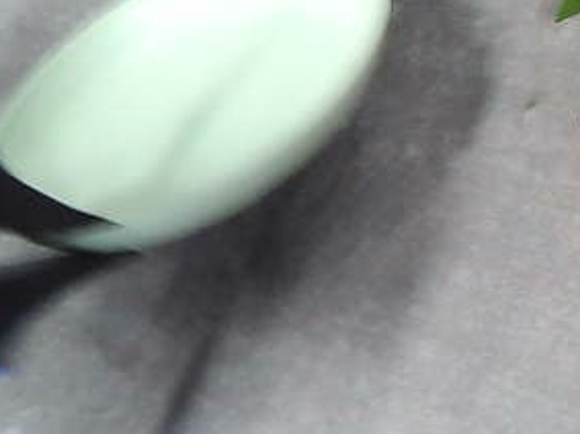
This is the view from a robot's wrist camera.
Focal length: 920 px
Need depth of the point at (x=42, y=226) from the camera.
31.5 centimeters
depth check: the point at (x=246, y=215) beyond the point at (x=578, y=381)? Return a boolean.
true
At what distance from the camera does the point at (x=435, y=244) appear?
38.5 centimeters
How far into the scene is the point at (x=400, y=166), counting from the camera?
40.8 centimeters
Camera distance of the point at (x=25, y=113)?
44.1 centimeters
